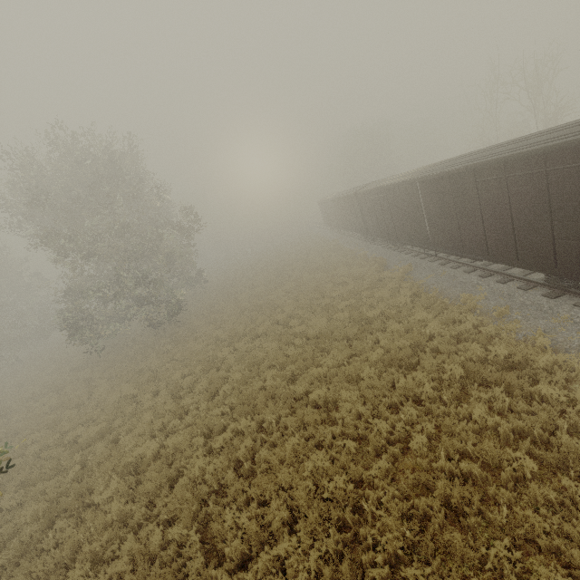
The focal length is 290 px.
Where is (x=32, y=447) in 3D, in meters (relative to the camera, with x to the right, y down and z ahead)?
(-11.76, 7.17, 13.23)

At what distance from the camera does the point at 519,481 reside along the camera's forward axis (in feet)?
18.3

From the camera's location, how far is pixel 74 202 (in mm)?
18812

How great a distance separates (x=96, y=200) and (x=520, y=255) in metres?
23.9

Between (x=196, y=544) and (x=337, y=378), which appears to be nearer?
(x=196, y=544)

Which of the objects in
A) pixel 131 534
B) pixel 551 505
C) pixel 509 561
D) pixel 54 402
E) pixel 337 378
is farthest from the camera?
pixel 54 402

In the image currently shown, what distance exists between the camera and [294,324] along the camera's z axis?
1588cm

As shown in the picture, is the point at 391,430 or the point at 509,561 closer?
the point at 509,561

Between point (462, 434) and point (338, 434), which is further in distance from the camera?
point (338, 434)

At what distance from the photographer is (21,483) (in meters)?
11.1

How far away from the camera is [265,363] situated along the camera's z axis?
12922 millimetres

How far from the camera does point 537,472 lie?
5.22m

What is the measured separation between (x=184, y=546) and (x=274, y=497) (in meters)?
2.43

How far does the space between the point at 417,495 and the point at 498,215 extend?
8885 mm

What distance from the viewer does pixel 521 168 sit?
830 cm

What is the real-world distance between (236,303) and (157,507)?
16.2m

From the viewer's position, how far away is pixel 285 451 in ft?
26.0

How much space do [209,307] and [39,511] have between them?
1851 centimetres

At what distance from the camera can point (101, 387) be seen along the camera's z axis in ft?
55.7

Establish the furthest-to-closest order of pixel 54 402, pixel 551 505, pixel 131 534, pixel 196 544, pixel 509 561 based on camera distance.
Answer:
pixel 54 402, pixel 131 534, pixel 196 544, pixel 551 505, pixel 509 561

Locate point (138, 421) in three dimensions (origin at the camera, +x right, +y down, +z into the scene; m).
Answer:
(-6.35, 5.52, 12.13)
